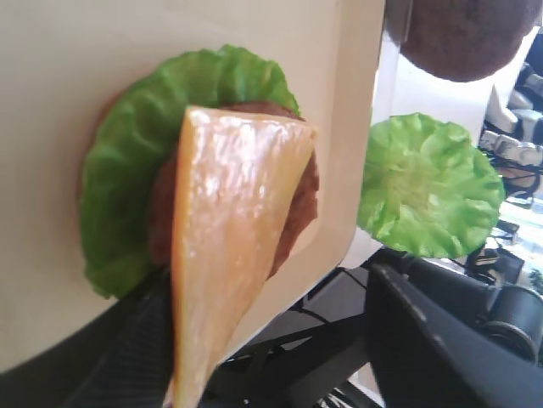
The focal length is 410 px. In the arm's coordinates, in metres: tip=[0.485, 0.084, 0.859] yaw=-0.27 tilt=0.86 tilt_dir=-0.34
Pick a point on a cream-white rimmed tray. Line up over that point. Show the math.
Cream-white rimmed tray: at (72, 53)
Going straight down, the gripper lands at: (240, 263)
Error right in the image ≈ -0.008 m
Error up in the image ≈ 0.058 m
Image right, in the arm's axes = (cos(yaw), sin(yaw)) = (cos(-0.27), sin(-0.27)) = (0.964, -0.267)
Image up, in the arm's axes = (-sin(yaw), cos(yaw)) = (0.267, 0.964)
Move = error right × image right + error up × image up = -0.008 × (0.964, -0.267) + 0.058 × (0.267, 0.964) = (0.008, 0.058) m
Goal = tip + move = (0.485, 0.084) + (0.008, 0.058) = (0.493, 0.142) m
Length of the move = √(0.008² + 0.058²) = 0.059 m
Already lined up (within 0.02 m)? 0.059 ≥ 0.02, so no
